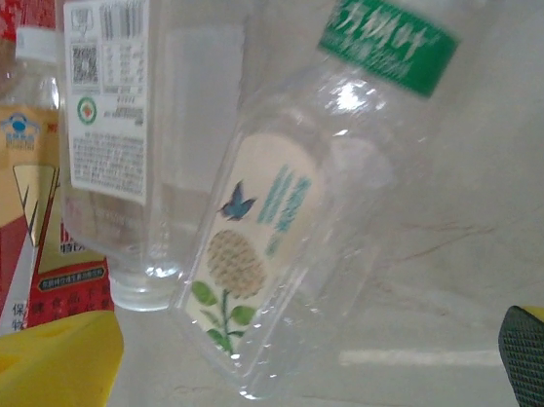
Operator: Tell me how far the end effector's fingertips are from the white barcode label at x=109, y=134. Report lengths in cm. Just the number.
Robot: 13.1
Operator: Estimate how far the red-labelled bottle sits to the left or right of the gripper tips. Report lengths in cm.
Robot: left 15.4
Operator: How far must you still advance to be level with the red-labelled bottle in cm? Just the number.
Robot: 11.2
